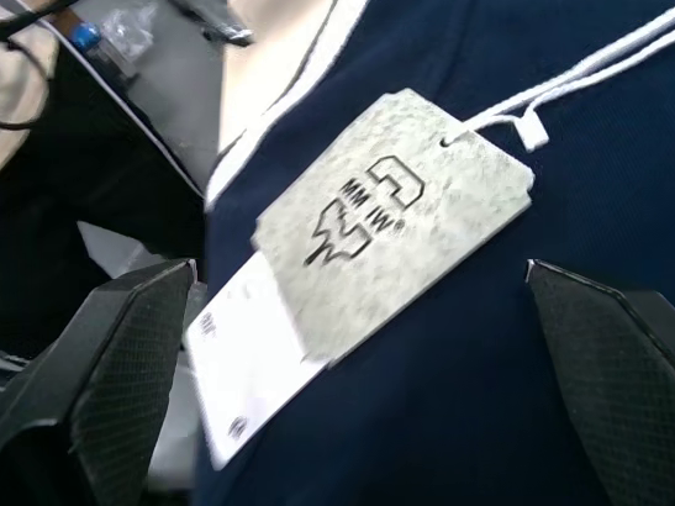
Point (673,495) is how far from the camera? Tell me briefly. The distance between the lens and point (673,495) is 2.5 in.
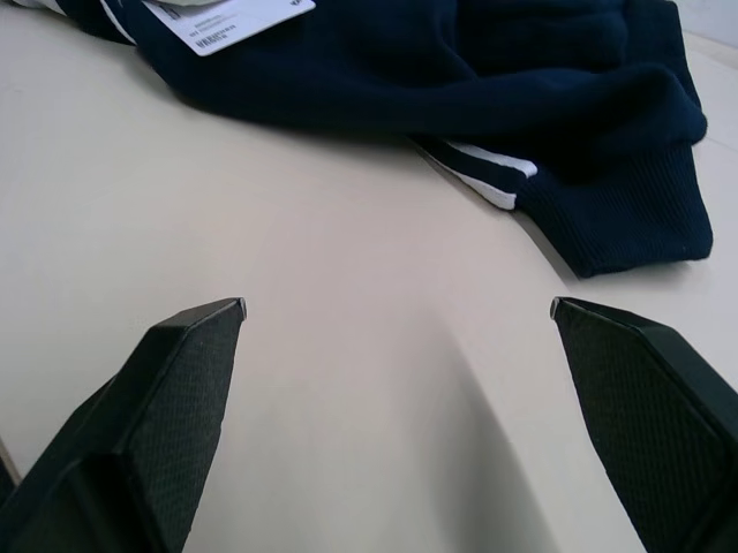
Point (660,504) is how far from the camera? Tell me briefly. The distance between the lens and point (660,504) is 2.6 in.
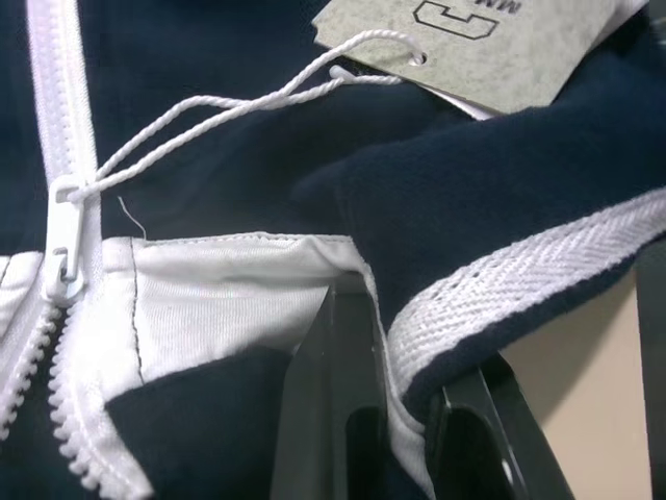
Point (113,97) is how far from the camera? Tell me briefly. The distance between the lens and point (113,97) is 4.2 in.
